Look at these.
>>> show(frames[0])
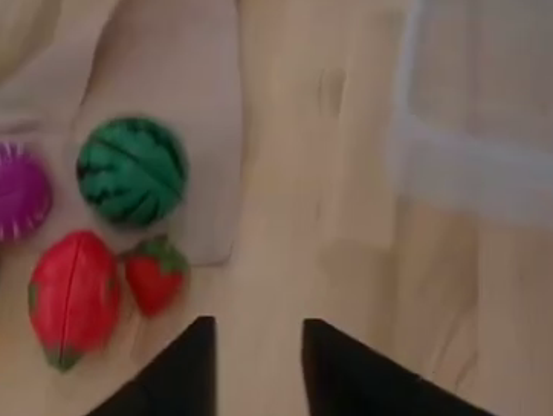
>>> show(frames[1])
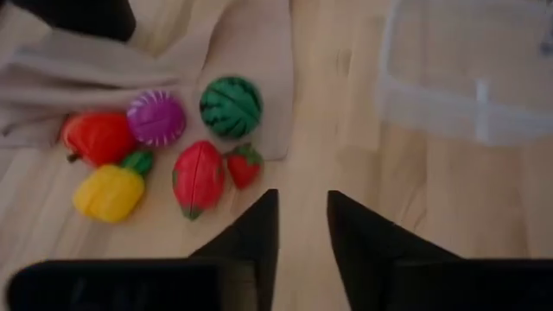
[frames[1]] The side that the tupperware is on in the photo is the right.
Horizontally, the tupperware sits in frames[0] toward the right.
